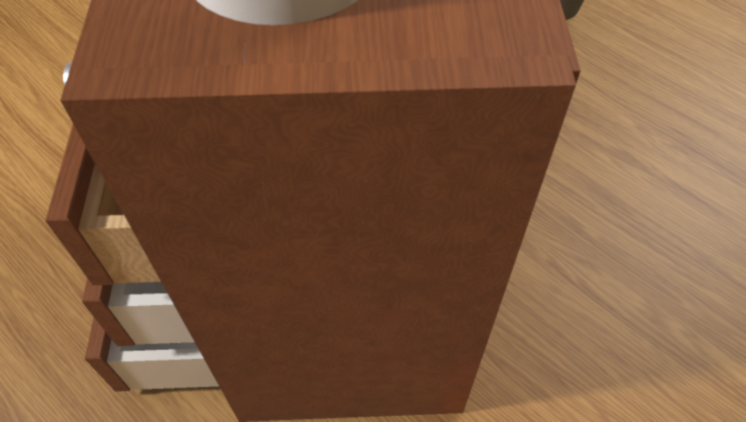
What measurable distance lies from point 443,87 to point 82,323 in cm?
47.7

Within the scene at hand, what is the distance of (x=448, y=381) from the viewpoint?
484 mm

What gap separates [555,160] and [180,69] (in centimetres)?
52.1

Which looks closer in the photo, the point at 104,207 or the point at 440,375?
the point at 104,207

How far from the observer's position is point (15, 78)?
766 mm

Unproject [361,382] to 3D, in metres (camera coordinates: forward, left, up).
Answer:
(0.480, 0.009, -0.123)

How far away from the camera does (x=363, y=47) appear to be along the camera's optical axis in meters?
0.251

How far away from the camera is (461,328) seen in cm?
40.9

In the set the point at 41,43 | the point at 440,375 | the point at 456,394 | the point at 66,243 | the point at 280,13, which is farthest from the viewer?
the point at 41,43

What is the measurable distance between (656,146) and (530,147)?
0.501 meters

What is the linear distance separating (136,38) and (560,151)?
53.2 centimetres

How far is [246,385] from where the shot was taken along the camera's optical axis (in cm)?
47.6

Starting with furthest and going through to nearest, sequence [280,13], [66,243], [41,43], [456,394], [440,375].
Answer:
[41,43], [456,394], [440,375], [66,243], [280,13]

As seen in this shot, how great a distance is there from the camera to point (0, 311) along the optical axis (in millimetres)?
600

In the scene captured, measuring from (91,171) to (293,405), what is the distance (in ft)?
0.803

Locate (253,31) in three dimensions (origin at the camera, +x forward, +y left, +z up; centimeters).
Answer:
(25.6, 4.6, 6.9)

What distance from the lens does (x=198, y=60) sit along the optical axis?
0.248 meters

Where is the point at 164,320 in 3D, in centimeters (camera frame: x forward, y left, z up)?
(44.1, 13.8, -7.2)

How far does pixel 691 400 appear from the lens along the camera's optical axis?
55.3 centimetres

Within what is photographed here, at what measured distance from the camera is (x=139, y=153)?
26.1 centimetres

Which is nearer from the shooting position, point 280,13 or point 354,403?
point 280,13

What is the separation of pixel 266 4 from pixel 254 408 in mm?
356
